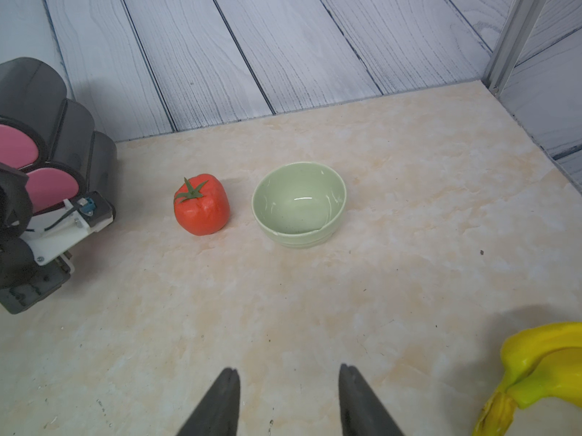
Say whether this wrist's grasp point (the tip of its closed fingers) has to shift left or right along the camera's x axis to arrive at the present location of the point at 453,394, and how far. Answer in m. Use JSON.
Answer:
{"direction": "right", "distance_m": 0.144}

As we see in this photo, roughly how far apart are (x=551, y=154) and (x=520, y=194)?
0.495ft

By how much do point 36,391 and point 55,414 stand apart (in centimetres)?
4.2

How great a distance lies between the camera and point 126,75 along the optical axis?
48.5 cm

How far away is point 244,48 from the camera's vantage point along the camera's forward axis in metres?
0.45

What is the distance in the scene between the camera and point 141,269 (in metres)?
0.34

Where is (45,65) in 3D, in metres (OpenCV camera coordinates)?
(-0.380, -0.219, 0.388)

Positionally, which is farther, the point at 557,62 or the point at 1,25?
the point at 1,25

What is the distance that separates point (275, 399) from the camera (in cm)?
22.7

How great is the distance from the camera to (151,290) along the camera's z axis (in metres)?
0.32

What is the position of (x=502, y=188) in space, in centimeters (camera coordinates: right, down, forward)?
(28.0, -3.6, 32.7)

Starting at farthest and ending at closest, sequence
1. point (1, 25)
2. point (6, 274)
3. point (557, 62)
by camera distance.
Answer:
point (1, 25)
point (557, 62)
point (6, 274)

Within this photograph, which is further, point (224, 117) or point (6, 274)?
point (224, 117)

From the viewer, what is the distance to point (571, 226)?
0.930 ft

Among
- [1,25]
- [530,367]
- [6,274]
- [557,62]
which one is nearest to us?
[530,367]

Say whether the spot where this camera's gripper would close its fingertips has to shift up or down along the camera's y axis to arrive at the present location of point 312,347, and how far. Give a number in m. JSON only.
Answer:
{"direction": "down", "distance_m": 0.071}

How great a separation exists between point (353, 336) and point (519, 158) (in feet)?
1.11

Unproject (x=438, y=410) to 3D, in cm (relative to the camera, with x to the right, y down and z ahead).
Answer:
(12.8, 15.6, 20.5)

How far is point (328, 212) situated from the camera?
322 mm

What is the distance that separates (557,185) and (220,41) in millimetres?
546

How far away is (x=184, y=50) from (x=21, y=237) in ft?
1.22

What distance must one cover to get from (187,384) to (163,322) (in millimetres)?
78

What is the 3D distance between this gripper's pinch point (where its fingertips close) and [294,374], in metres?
0.17

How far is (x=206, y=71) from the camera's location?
480mm

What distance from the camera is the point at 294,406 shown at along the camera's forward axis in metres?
0.22

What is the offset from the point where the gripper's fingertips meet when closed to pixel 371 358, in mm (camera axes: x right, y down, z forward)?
(80, 74, 143)
